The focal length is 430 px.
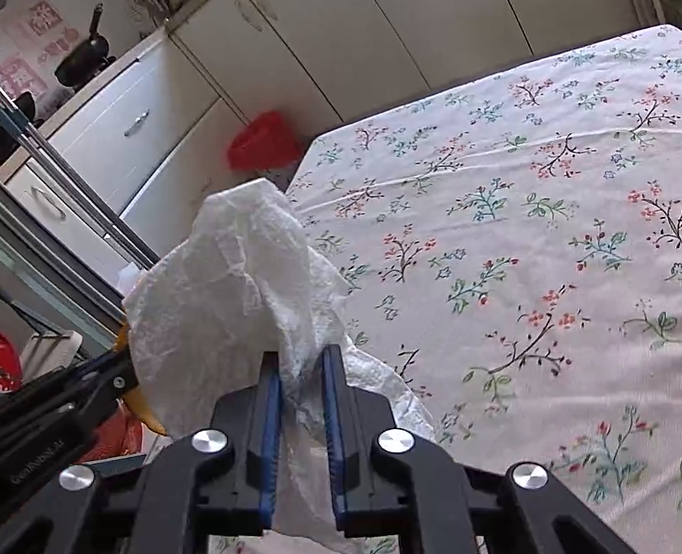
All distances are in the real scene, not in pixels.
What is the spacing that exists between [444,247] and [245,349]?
225 mm

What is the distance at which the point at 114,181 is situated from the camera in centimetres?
118.0

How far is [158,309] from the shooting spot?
0.410 feet

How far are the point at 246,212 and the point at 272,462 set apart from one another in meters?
0.07

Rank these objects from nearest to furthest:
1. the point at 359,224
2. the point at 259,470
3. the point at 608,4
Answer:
the point at 259,470 < the point at 359,224 < the point at 608,4

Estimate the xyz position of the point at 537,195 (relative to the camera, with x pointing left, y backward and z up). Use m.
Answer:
(-0.146, -0.290, 0.058)

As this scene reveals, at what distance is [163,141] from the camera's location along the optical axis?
1.34 metres

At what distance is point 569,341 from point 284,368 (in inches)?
6.67

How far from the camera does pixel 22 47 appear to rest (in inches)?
51.21

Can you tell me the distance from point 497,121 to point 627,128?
0.447 feet

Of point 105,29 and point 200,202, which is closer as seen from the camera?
point 200,202

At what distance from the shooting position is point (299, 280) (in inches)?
4.85

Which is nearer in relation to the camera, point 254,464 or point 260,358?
point 254,464

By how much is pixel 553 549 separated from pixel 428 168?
373 mm

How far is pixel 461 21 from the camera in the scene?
1081 mm

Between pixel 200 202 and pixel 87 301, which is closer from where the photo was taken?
pixel 87 301

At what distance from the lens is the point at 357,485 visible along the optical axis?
0.07 metres

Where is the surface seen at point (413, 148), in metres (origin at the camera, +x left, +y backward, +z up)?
(-0.077, -0.428, 0.132)

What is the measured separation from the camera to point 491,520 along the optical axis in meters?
0.07

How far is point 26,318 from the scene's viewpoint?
482mm

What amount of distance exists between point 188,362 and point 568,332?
0.19 metres

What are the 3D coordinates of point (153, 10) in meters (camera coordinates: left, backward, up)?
(0.881, -1.635, 1.287)

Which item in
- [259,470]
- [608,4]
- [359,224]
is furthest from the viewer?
[608,4]
